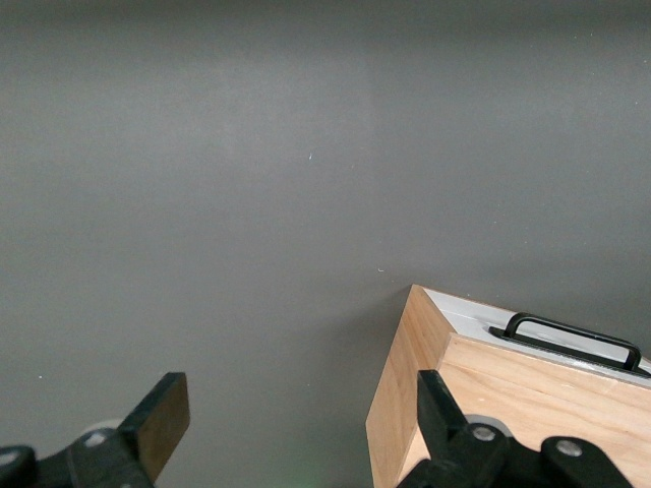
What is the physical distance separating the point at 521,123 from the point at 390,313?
35.0cm

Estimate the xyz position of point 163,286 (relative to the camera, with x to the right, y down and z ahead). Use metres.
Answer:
(-0.266, 0.061, 0.633)

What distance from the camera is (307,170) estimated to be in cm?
59.7

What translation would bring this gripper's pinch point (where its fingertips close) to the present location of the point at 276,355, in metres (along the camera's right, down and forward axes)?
(-0.076, 0.115, 0.487)

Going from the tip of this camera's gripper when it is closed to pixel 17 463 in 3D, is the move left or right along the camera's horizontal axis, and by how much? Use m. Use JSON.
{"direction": "left", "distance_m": 0.065}

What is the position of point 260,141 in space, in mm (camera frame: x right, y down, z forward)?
(-101, -160, 590)

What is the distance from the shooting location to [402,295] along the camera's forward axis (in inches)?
24.82

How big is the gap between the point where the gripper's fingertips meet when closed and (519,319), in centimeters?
38.4

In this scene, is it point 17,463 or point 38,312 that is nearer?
point 17,463

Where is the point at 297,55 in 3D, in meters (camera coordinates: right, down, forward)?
(-0.045, -0.280, 0.568)

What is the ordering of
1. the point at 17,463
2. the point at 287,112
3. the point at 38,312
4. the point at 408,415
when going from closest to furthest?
the point at 17,463
the point at 408,415
the point at 287,112
the point at 38,312

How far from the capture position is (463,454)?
97mm

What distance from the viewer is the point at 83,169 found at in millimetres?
601

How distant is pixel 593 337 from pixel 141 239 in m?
0.642

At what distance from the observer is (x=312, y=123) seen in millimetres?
585

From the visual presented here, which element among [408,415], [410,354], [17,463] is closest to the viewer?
[17,463]

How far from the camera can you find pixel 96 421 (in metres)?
0.679

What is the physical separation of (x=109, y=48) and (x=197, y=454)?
0.673 meters

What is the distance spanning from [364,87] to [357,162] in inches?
4.22

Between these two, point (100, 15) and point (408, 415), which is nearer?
point (408, 415)

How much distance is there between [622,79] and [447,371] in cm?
50.3

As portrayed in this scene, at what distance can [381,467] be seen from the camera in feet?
1.709

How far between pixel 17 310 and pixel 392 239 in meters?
0.623

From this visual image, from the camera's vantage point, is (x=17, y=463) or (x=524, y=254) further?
(x=524, y=254)

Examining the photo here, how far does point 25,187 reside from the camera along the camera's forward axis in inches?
23.91

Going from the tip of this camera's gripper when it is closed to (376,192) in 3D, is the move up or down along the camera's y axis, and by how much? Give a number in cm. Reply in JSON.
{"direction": "up", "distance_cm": 14.7}

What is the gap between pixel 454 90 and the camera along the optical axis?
57.5cm
